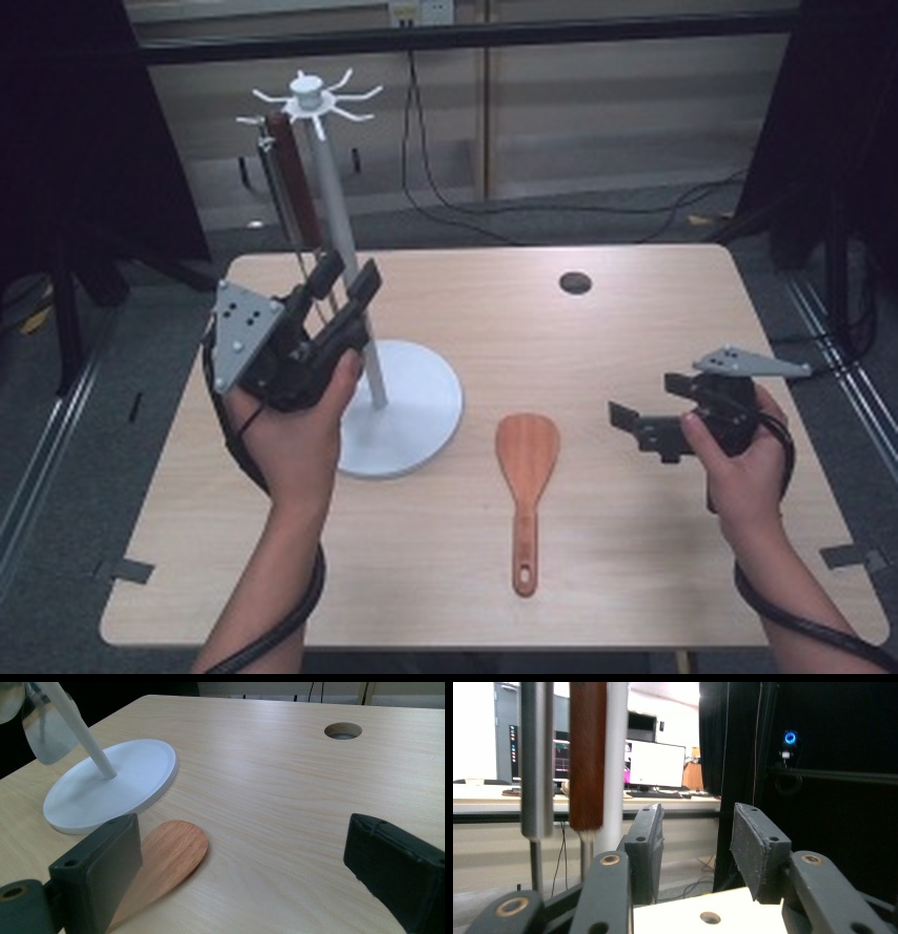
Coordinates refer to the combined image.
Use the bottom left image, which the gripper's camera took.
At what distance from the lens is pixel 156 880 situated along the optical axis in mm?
212

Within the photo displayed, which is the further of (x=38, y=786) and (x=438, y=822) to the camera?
(x=38, y=786)

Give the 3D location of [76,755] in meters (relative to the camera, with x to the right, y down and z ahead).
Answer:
(-0.294, -0.105, 0.460)

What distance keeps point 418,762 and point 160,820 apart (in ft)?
1.00

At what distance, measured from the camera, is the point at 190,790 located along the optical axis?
30.5 centimetres

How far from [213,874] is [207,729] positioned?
291mm

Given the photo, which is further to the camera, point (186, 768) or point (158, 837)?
point (186, 768)

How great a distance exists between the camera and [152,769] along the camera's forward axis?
1.118 feet

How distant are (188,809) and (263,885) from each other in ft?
0.43

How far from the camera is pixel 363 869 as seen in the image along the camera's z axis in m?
0.08

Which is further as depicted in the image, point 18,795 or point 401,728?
point 18,795

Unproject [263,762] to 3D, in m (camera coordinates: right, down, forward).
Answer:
(0.056, -0.062, 0.316)

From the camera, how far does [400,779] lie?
0.24 m

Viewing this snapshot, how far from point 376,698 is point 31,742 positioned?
1.48 meters

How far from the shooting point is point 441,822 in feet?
0.66

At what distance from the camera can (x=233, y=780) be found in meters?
0.30

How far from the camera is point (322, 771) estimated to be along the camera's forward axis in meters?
0.28
